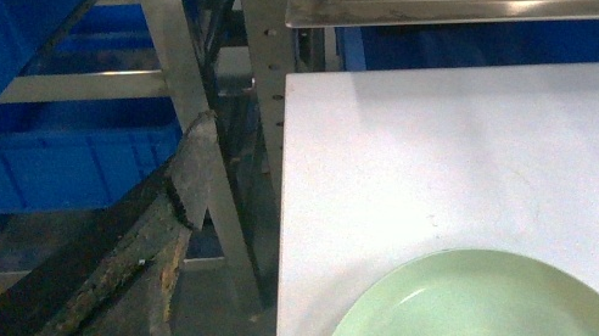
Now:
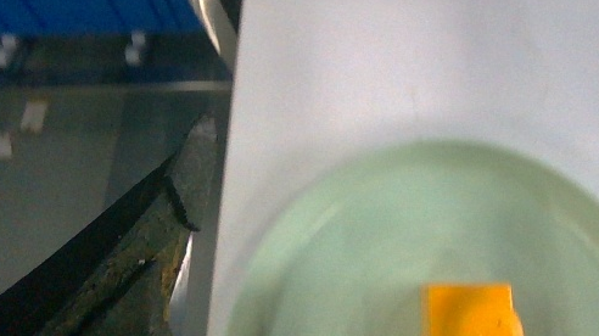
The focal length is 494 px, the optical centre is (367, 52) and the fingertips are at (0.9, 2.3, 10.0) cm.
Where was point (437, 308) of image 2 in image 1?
out of view
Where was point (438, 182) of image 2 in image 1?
[464, 288]
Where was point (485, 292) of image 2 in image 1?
out of view
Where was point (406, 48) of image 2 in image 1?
[421, 181]
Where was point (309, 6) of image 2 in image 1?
[339, 152]
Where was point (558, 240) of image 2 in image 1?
[572, 334]
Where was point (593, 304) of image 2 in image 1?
out of view
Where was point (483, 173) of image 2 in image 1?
[500, 278]
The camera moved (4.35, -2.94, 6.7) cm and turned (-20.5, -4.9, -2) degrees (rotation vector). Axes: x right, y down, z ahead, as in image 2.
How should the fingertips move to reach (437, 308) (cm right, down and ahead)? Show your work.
Match in image 1: out of view, so can't triangulate
Estimated depth ≈ 17.7 cm
Right of the camera = (x - centre x) · depth / focal length = (437 - 367) · 17.7 / 494 = 2.5 cm
Down from the camera = (y - centre y) · depth / focal length = (308 - 52) · 17.7 / 494 = 9.2 cm
Offset = (right, down, depth) - fingertips = (2.5, 9.2, 17.7) - (0.9, 2.3, 10.0) = (1.6, 6.9, 7.7) cm
Is that point where the fingertips would close? no
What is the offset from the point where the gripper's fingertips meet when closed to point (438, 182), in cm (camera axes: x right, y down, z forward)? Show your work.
Match in image 1: (464, 288)
Lens distortion: small
Without the rotation = (464, 288) rotated by (20.5, 4.9, 2) degrees = (493, 101)
Disparity in y = 101 - 182 = -81 px
Pixels from centre = 101 - 52 = 49 px
Depth = (focal length · move down - pixels from centre · move ahead) / disparity = (494 · (-2.94) - 49 · 6.7) / (-81) = (-1452.36 - 328.3) / (-81) = -1780.66 / (-81) = 22.0 cm
Right of the camera = (x - centre x) · depth / focal length = (438 - 367) · 22.0 / 494 = 3.2 cm
Down from the camera = (y - centre y) · depth / focal length = (182 - 52) · 22.0 / 494 = 5.8 cm
Offset = (right, down, depth) - fingertips = (3.2, 5.8, 22.0) - (0.9, 2.3, 10.0) = (2.3, 3.5, 12.0) cm
Is that point where the fingertips would close? no
